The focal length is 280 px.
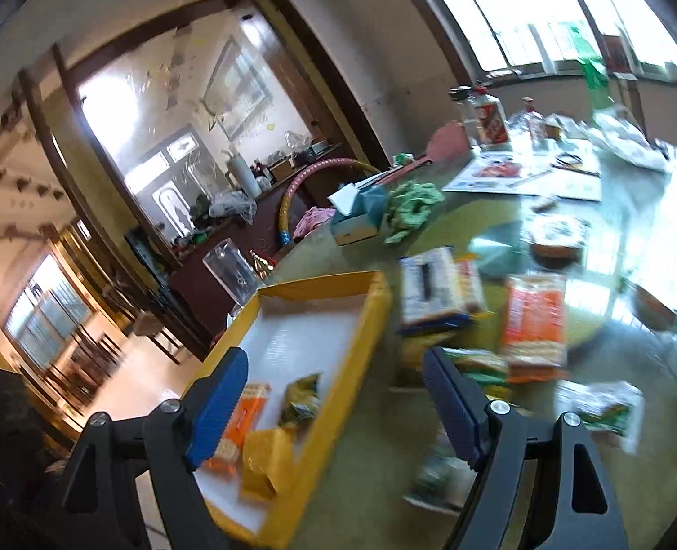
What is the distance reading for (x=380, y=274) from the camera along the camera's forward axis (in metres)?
0.319

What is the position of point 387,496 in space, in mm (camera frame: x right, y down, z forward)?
(38, 170, 160)

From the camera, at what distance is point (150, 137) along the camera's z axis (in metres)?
1.086

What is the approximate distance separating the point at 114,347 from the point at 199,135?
4.112 metres

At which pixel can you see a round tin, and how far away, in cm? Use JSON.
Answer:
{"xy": [556, 238], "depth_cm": 24.5}

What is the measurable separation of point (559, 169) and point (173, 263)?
148.1cm

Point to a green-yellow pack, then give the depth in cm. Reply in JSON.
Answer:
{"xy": [300, 401], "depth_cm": 24.7}

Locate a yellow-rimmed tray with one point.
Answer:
[359, 324]

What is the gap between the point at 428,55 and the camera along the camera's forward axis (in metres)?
1.182

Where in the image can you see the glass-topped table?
[493, 221]

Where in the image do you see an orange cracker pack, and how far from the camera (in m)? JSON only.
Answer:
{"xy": [247, 414], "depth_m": 0.262}

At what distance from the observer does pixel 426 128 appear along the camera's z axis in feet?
5.202

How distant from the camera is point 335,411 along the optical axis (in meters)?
0.214

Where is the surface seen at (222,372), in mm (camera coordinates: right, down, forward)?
(-41, 34, 88)

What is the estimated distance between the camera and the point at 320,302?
39.7 centimetres

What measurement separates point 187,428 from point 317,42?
2.066 metres

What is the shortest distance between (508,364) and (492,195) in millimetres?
344

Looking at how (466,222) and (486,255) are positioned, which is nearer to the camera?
(486,255)

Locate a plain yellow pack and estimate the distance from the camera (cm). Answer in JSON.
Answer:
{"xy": [265, 459], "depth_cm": 19.4}

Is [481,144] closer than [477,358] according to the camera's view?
No

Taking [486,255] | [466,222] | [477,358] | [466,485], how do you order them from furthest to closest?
1. [466,222]
2. [486,255]
3. [477,358]
4. [466,485]

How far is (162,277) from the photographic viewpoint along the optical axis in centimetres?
118.4

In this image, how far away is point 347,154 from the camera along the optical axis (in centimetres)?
166.2
